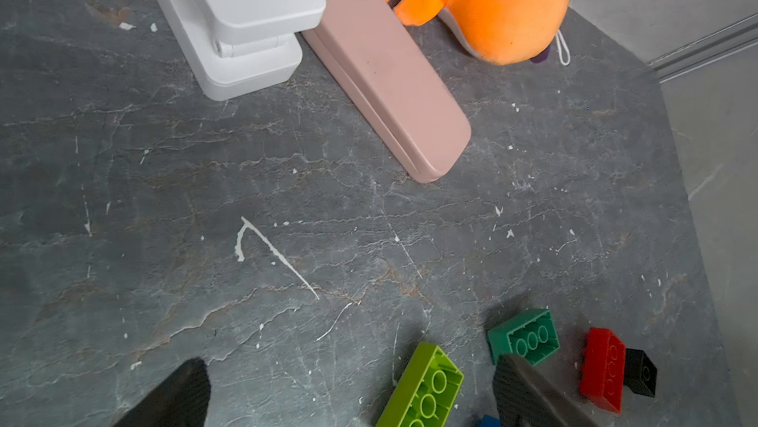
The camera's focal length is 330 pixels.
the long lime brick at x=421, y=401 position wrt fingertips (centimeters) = 4.4 right, 12.0 down, 7.1 forward
